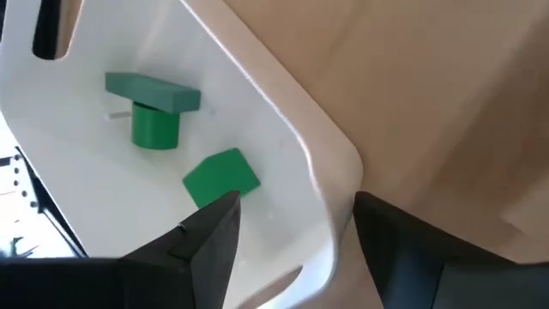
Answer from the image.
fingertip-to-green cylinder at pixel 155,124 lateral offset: 9.8 cm left
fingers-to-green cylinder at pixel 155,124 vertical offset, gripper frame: 0.9 cm up
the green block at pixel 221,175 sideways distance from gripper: 4.6 cm left
